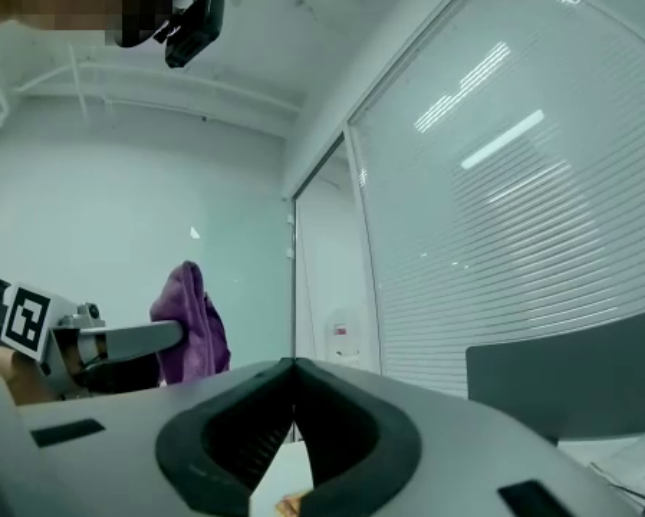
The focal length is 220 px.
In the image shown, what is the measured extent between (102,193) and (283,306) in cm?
188.7

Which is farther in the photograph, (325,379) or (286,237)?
(286,237)

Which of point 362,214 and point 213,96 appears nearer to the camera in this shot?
point 362,214

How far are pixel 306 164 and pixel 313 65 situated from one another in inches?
47.52

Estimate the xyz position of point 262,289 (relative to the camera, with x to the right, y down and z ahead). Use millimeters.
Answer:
(-482, 252, 1687)

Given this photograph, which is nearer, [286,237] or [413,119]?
[413,119]

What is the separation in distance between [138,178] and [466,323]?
7.933 feet

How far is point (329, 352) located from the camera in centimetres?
205.2

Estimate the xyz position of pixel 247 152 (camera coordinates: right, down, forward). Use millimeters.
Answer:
(-790, -1151, 2105)

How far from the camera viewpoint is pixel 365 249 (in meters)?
1.04

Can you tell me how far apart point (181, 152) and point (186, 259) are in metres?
1.14

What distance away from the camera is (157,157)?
62.89 inches

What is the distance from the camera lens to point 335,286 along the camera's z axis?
2.18 metres

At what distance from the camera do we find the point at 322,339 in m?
2.06

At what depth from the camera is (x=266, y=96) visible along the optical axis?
1.99 meters

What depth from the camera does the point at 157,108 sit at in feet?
5.71

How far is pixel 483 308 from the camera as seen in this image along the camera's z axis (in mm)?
563

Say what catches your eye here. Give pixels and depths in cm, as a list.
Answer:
- cloth [190,320]: 18.0 cm
